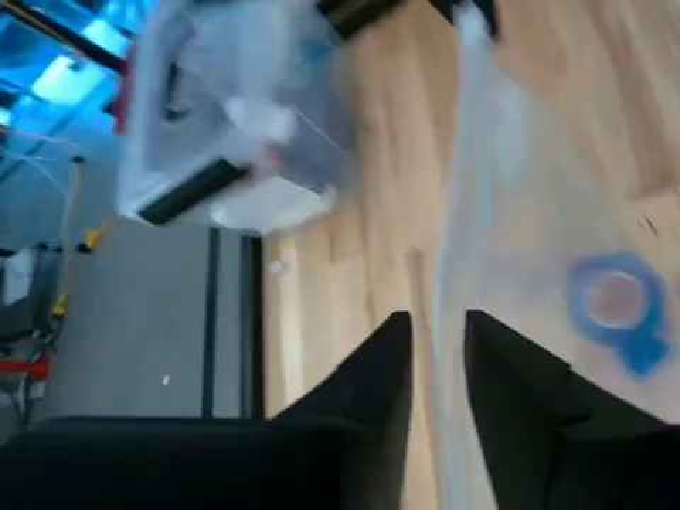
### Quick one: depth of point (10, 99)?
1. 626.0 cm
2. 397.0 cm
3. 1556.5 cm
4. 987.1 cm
2.

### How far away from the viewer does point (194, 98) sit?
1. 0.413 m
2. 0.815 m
1.

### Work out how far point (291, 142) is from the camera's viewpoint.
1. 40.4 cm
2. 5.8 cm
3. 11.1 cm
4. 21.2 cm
1.

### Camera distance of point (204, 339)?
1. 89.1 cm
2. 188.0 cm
2.

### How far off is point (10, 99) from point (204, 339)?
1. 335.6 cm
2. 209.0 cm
1.

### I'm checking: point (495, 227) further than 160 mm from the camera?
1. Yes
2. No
1.

